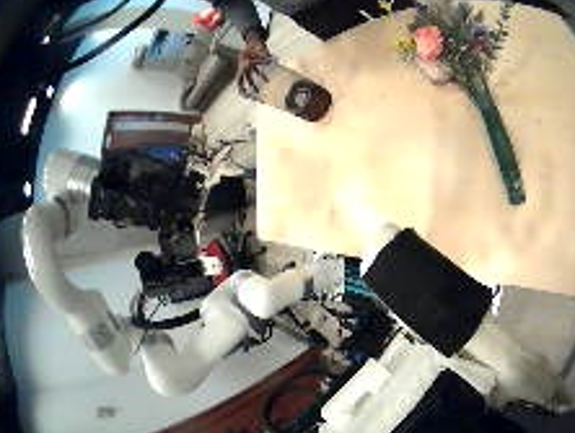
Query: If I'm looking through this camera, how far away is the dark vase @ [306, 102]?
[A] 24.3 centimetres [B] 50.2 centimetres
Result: [B] 50.2 centimetres
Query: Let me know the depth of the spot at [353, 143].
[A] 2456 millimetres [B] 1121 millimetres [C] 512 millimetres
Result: [C] 512 millimetres
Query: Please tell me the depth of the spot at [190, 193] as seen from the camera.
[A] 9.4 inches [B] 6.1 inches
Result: [A] 9.4 inches
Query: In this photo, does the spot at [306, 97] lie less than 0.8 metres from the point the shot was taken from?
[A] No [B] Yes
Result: [B] Yes
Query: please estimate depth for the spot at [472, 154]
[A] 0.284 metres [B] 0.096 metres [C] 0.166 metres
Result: [A] 0.284 metres
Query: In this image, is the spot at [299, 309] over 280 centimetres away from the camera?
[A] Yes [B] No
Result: [B] No
